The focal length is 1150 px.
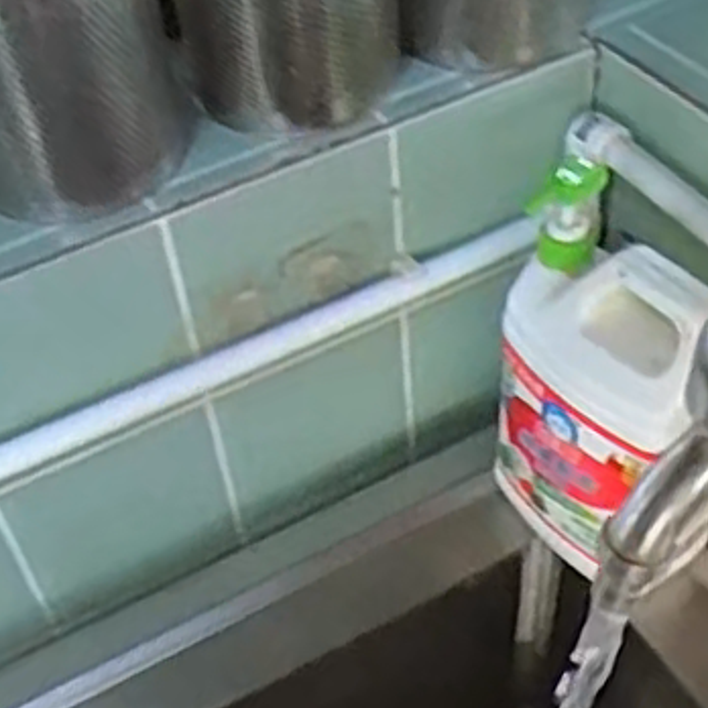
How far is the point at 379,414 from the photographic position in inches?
31.76

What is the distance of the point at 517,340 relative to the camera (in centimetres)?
66.4

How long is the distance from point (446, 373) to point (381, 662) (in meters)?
0.207

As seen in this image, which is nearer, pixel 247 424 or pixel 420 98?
pixel 420 98

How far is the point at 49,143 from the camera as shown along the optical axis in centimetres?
59.0

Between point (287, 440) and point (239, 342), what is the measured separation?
0.364 feet

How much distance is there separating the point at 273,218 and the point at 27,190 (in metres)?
0.131

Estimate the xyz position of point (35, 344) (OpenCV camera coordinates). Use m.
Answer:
(-0.184, -0.005, 0.665)

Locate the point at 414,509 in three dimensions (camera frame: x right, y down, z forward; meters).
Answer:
(0.041, 0.107, 0.785)

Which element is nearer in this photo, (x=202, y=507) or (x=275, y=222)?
(x=275, y=222)

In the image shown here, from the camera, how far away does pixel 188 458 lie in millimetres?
738

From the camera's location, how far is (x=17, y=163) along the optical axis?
1.942 feet

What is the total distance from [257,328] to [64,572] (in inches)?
8.49

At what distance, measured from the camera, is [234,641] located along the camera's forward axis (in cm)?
74.0

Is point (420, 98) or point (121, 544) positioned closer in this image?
point (420, 98)

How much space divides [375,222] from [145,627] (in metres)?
0.305

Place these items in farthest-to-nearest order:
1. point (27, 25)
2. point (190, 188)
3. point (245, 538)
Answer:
point (245, 538)
point (190, 188)
point (27, 25)

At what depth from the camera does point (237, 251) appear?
640mm

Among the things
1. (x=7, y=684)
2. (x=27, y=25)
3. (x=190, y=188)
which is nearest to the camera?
(x=27, y=25)

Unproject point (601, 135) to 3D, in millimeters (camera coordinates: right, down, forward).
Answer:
(149, -132, 702)

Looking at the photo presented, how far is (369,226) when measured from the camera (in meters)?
0.689

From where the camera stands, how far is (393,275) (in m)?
0.727

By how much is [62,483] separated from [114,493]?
0.126ft
